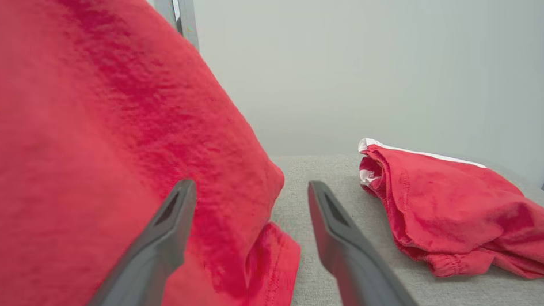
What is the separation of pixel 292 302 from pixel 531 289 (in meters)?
0.190

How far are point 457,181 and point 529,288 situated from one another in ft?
0.319

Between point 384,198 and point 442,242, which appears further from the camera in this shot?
point 384,198

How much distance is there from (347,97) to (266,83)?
19.5 centimetres

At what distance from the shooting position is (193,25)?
61.1 cm

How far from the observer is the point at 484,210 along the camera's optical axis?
0.784ft

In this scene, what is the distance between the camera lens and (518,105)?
28.97 inches

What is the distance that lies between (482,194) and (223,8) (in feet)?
1.831

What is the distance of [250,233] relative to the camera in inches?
8.20

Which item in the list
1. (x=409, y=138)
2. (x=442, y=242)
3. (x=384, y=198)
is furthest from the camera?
(x=409, y=138)

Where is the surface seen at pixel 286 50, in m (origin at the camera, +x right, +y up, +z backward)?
(0.031, 0.226, -0.646)

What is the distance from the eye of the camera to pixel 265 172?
0.750 ft

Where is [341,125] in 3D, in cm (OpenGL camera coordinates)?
(17.1, 6.6, -73.4)

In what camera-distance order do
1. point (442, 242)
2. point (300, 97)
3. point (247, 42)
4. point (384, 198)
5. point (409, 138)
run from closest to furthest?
point (442, 242) < point (384, 198) < point (247, 42) < point (300, 97) < point (409, 138)

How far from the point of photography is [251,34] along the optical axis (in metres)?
0.627

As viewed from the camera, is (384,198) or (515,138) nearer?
(384,198)

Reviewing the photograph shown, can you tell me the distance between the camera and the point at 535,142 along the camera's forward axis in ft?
2.569

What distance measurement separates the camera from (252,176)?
0.213 meters

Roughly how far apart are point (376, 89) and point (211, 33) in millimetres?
399

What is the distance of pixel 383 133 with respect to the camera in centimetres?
74.9

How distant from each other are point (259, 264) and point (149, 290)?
0.558 ft

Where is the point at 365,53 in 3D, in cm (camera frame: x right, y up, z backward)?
(20.4, 21.9, -66.0)

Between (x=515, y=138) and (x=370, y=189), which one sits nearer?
(x=370, y=189)
